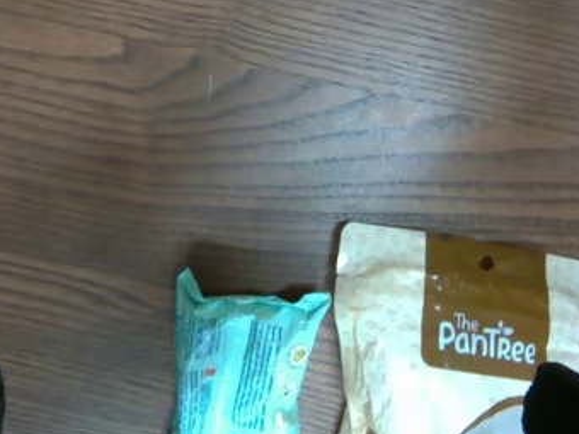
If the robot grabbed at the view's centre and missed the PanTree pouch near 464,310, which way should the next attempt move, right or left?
right
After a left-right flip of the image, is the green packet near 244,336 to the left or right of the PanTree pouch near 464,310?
right
